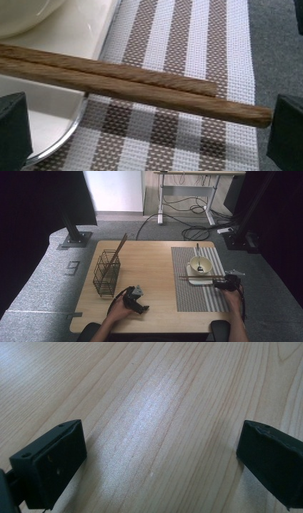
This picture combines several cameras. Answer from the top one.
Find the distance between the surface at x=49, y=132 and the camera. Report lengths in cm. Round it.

11 cm.

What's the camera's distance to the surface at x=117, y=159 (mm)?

108 mm.

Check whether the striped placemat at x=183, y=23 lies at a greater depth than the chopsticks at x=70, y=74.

Yes.

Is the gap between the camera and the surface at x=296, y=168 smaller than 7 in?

Yes.

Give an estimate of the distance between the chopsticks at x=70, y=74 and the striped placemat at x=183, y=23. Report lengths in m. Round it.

0.09 m.

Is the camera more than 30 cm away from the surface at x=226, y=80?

No.

